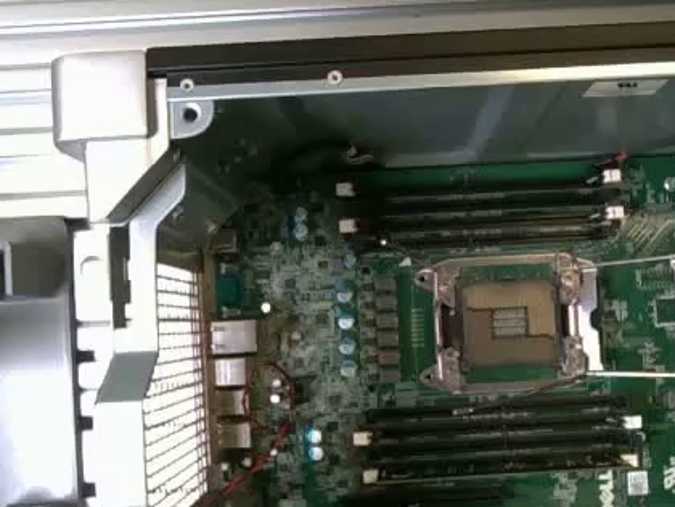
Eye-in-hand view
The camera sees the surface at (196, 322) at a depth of 0.322m.
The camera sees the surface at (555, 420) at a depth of 0.339m.
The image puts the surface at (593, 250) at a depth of 0.353m.
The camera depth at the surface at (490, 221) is 0.358m.
